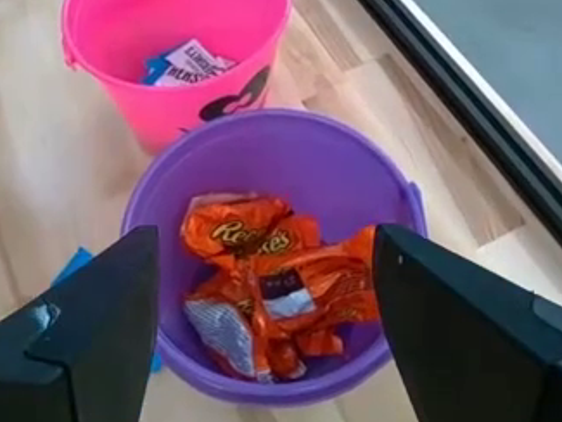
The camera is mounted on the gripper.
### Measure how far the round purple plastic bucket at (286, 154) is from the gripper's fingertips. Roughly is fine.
~22 centimeters

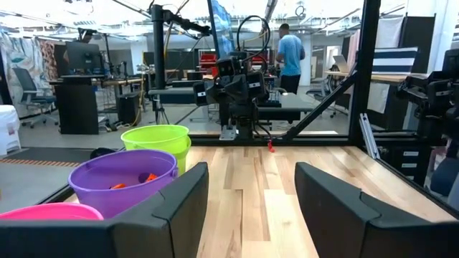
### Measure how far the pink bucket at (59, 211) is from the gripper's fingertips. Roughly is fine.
~25 centimeters

